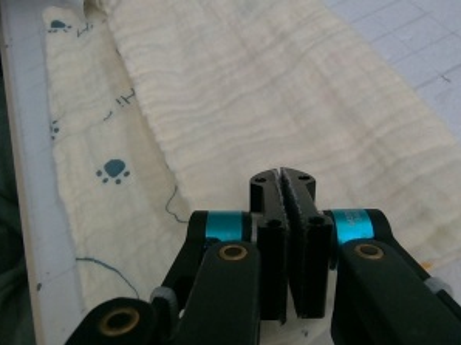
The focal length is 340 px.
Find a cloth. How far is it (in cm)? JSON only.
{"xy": [265, 90], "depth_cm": 18.1}
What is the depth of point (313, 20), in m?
0.20
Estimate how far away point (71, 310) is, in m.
0.14
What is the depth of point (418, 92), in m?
0.16
